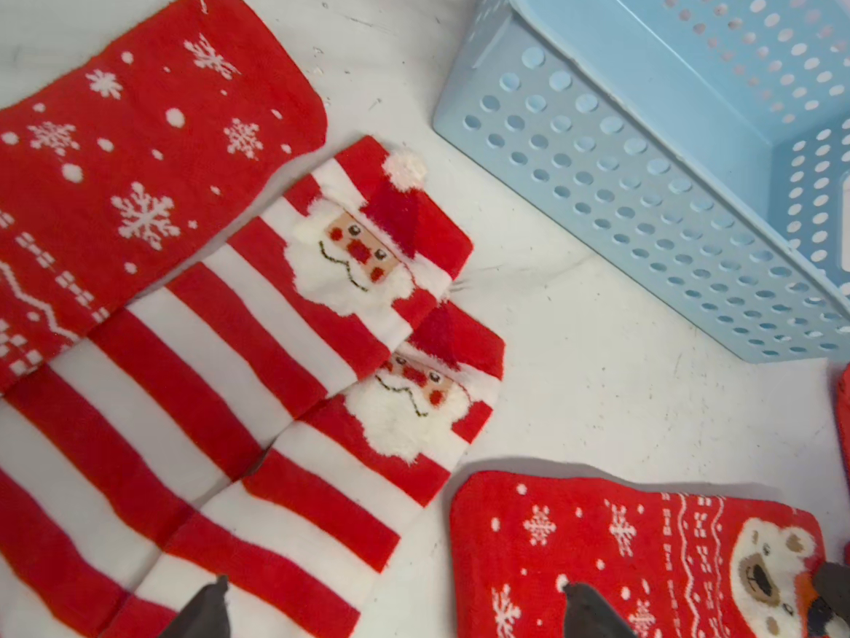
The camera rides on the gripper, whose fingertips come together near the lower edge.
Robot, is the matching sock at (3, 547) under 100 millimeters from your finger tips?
no
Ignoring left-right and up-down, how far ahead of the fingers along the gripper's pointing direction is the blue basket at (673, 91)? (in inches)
13.1 inches
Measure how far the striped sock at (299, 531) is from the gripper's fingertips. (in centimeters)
9.7 centimeters
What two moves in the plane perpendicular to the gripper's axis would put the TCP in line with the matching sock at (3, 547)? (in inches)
4.9 inches to the left, then 1.4 inches down
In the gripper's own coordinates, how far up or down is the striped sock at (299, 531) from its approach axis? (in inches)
2.2 inches down
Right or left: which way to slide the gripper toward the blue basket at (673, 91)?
right
